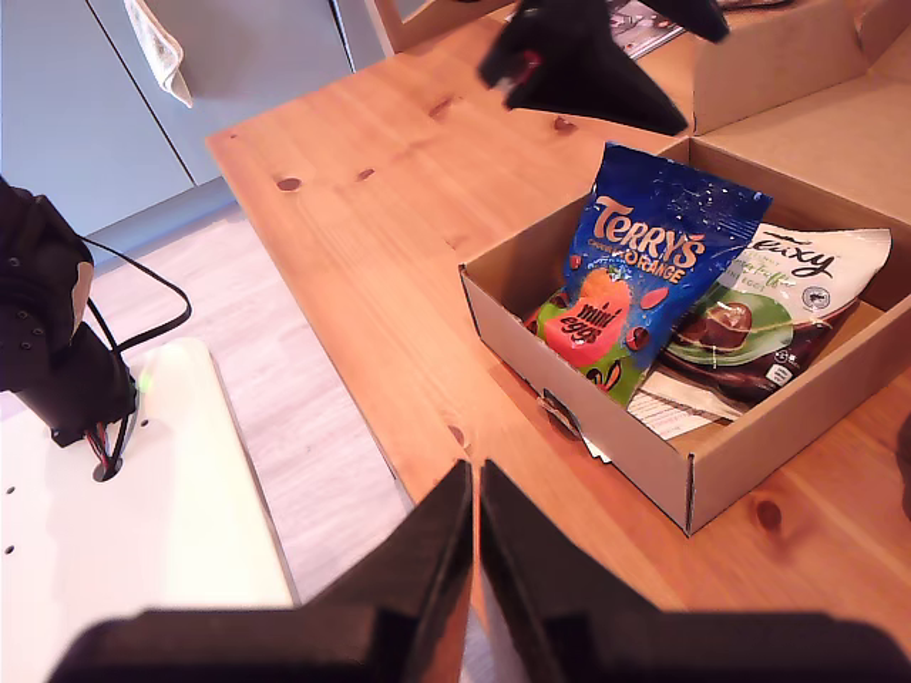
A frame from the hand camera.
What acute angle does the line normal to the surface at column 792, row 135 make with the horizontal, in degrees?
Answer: 81
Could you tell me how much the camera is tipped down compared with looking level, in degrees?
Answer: 44
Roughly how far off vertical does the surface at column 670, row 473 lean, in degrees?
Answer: 1
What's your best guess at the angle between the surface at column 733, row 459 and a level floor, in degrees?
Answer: 88
